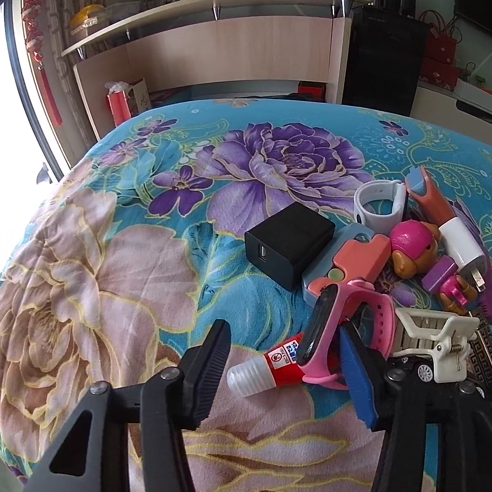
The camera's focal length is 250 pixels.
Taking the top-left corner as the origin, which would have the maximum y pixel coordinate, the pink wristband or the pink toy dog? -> the pink wristband
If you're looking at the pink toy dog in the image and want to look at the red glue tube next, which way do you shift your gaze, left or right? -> left
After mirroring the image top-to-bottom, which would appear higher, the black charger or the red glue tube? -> the red glue tube
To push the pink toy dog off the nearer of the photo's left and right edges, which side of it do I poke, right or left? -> left
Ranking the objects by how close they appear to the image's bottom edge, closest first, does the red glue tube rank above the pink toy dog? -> yes
